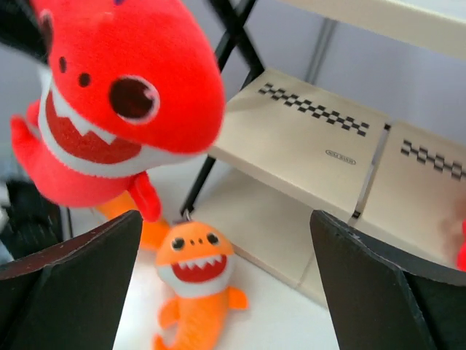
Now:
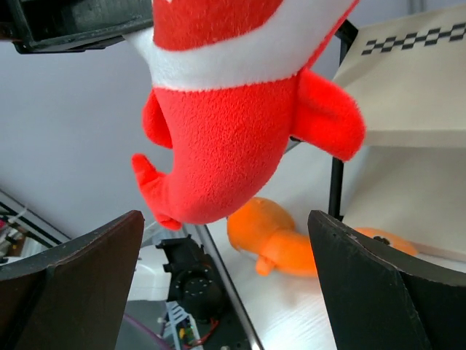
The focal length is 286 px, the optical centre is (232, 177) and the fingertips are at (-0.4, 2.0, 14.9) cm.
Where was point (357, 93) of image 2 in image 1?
[241, 121]
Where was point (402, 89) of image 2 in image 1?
[270, 136]
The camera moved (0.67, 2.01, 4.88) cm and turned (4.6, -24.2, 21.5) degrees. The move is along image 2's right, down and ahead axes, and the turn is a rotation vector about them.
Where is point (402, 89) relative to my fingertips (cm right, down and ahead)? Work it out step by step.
Same point in image 1: (270, 136)
Lens distortion: small
Corrected for the turn = (270, 136) rotated by (-4.6, 24.2, -21.5) degrees = (387, 117)
Parallax in y = 117 - 89 = 28 px
Pixels from centre = 117 - 177 = -60 px
Depth = (focal length * move down - pixels from centre * move ahead) / parallax = (286 * 2.01 - (-60) * 4.88) / 28 = (574.86 - (-292.8)) / 28 = 867.66 / 28 = 31.0 cm
Right of the camera ~ 18.6 cm
Down from the camera ~ -9.7 cm
Offset = (right, down, depth) - fingertips = (18.6, -9.7, 31.0) - (-0.4, 2.0, 14.9) = (19.0, -11.7, 16.1) cm
Between the fingers? no
